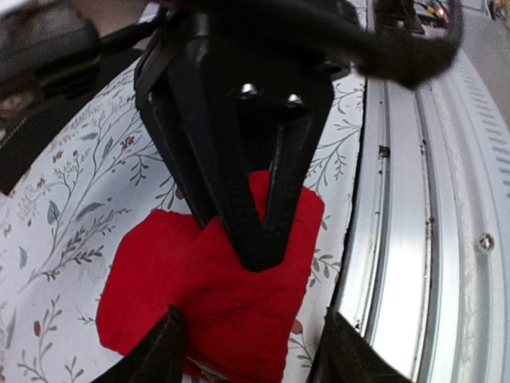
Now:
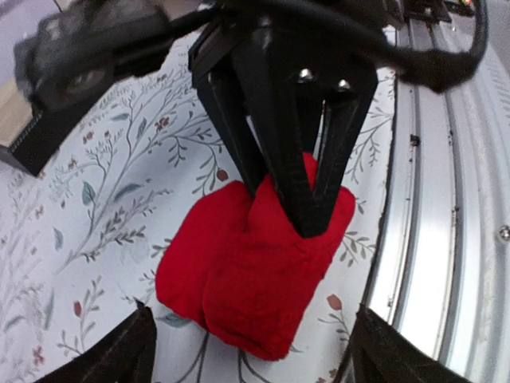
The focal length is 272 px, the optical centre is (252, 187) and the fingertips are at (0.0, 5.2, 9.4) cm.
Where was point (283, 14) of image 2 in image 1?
[220, 19]
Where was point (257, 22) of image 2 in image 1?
[193, 33]
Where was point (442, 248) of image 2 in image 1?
[416, 263]
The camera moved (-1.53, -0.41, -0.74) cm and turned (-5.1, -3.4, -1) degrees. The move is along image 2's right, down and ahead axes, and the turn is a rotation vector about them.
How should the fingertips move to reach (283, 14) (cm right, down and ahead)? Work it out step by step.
Match in image 1: (220, 19)
Lens distortion: too large to triangulate
Depth by eye ≈ 7.6 cm
Right of the camera ≈ 1.0 cm
Down from the camera ≈ -5.6 cm
Offset = (right, down, depth) - fingertips = (1.0, -5.6, 7.6) - (0.0, 5.2, 9.4) = (1.0, -10.8, -1.8) cm
Is that point where the fingertips would close? no
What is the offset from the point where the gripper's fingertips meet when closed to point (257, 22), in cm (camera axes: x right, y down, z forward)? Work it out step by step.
Match in image 1: (193, 33)
Lens distortion: too large to triangulate
Depth by eye ≈ 7.6 cm
Right of the camera ≈ 0.2 cm
Down from the camera ≈ -5.3 cm
Offset = (right, down, depth) - fingertips = (0.2, -5.3, 7.6) - (0.0, 5.2, 9.4) = (0.2, -10.5, -1.8) cm
Is that point where the fingertips would close? no
